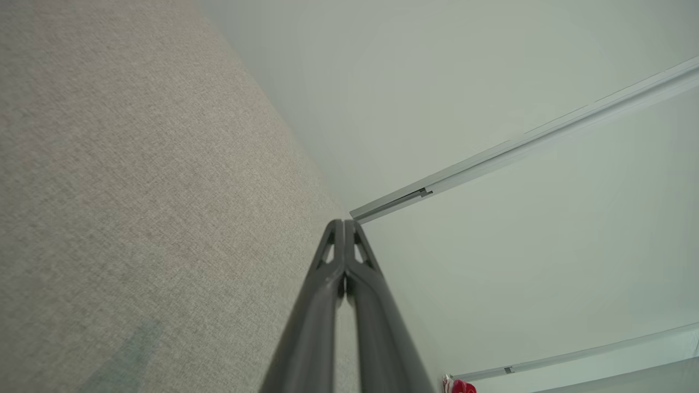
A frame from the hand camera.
Q: Could you estimate how far point x=328, y=23 is from the camera? Use a full sentence.
A: From the viewpoint of this photo, point x=328, y=23 is 56.2 cm away.
Q: What's the range from the camera to point x=428, y=94? Use a full sentence.
A: The distance between the lens and point x=428, y=94 is 61.7 cm.
Q: Point x=563, y=333 or point x=57, y=206, which one's closer? Use a full sentence.
A: Out of point x=57, y=206 and point x=563, y=333, closest to the camera is point x=57, y=206.
